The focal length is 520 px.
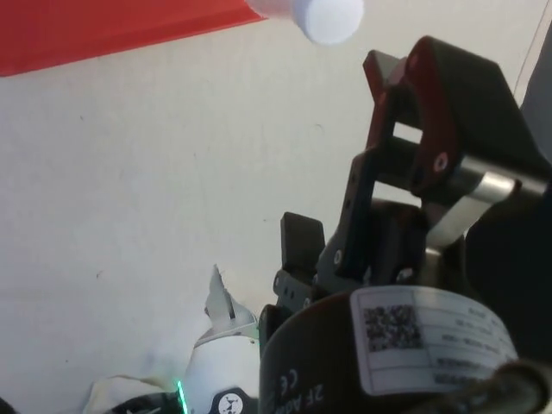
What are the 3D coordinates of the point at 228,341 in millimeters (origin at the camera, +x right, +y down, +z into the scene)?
(-81, 208, 869)

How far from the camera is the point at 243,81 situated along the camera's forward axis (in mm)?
533

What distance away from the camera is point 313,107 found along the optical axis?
0.586 metres

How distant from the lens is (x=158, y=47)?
479 mm

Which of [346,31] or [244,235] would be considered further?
[244,235]

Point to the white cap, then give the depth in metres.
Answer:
(328, 16), 0.246 metres

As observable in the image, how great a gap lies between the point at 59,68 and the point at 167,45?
0.097m

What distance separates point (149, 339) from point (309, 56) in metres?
0.517

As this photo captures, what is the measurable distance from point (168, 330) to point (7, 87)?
0.473 meters

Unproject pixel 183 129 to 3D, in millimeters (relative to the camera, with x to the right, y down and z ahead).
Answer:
(-100, -91, 554)

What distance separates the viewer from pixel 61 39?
44.4 centimetres

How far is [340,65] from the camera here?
0.557m

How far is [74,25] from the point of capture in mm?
439

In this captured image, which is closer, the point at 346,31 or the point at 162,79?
the point at 346,31

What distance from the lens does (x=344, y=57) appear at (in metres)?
0.550

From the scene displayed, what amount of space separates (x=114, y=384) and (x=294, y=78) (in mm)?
617

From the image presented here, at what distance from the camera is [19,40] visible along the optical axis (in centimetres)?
43.4

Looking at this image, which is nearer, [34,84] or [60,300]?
[34,84]
